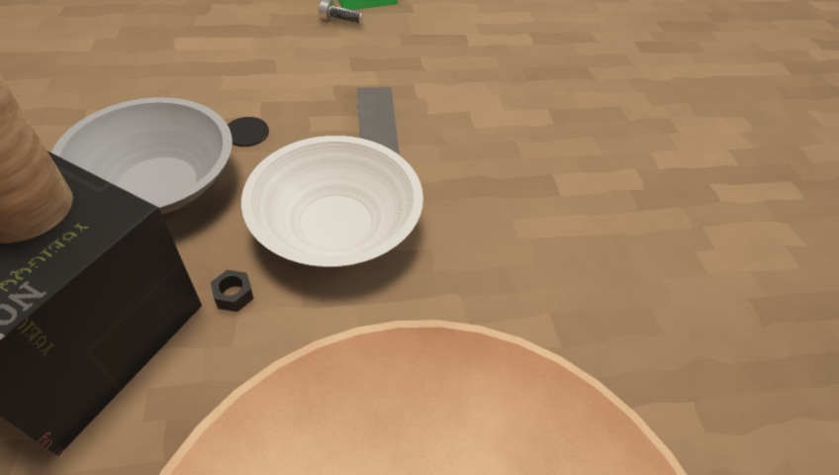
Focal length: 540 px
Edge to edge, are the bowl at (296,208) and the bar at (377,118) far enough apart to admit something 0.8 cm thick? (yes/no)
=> yes
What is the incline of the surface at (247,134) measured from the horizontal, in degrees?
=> 0
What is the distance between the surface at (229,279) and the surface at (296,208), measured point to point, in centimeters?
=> 5.1
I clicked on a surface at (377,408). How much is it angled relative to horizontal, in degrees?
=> 33
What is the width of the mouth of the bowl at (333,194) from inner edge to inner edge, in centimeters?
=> 7.7
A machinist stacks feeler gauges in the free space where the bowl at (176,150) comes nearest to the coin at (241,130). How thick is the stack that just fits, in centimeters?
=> 1.7
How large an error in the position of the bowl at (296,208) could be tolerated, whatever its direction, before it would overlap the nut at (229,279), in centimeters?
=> 1.6
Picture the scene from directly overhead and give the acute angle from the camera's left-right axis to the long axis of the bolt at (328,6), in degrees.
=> 18
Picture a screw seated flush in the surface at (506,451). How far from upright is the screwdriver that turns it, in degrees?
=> 27
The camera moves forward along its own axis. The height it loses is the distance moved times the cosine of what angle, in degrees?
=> 40
